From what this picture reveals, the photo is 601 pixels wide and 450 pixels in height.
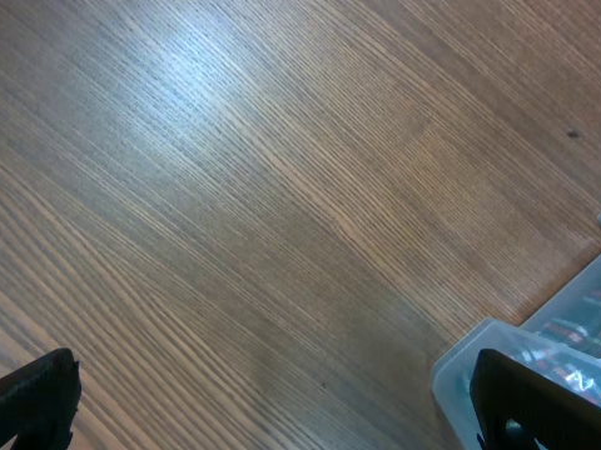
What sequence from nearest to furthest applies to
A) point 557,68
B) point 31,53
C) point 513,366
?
point 513,366 < point 31,53 < point 557,68

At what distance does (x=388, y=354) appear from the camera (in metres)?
0.298

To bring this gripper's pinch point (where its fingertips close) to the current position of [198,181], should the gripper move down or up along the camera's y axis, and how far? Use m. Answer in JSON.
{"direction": "up", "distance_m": 0.064}

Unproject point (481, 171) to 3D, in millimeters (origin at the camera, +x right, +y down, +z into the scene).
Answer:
(127, -37, 291)

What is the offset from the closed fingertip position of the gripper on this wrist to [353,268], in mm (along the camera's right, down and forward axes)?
(43, -3, 197)

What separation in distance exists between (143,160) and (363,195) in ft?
0.511

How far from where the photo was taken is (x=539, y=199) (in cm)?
29.5

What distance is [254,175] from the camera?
283mm

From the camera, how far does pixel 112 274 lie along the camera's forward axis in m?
0.282

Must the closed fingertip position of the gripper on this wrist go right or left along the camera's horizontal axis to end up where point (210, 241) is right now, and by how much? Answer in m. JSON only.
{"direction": "left", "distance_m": 0.057}

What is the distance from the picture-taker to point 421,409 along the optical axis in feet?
0.992

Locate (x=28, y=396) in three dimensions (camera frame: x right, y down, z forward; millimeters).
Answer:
(-52, 33, 74)

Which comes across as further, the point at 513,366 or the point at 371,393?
the point at 371,393

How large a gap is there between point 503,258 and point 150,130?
265 mm

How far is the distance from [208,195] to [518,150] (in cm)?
22.0

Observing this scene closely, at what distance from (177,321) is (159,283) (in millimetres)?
31

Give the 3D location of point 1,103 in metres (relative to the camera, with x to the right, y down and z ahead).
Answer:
(-0.207, -0.085, 0.269)

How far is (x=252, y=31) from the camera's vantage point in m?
0.276

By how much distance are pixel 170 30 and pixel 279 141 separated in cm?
10.6

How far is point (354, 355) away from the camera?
11.67 inches

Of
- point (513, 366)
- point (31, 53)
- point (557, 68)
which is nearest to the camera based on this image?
point (513, 366)

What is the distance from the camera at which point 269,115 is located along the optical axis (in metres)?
0.280

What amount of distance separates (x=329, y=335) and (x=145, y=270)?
0.140m

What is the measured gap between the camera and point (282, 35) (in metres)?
0.277

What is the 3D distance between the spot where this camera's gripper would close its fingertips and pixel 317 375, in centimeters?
21.6

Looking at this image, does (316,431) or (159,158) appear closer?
(159,158)
